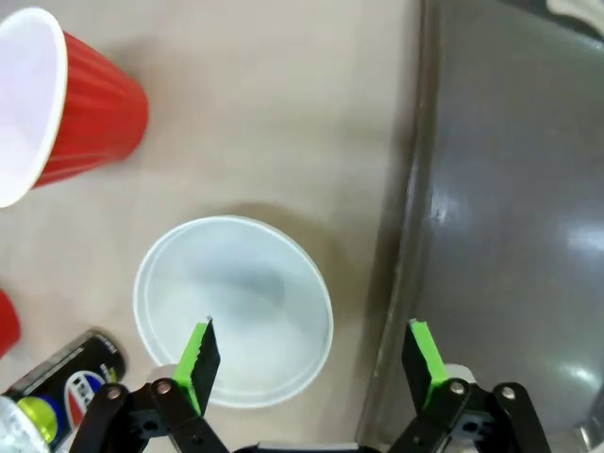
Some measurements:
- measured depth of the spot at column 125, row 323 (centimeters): 24
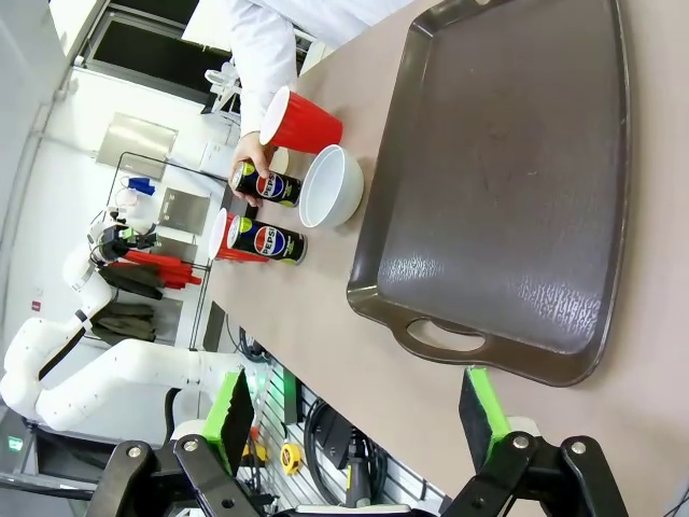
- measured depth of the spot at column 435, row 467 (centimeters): 30
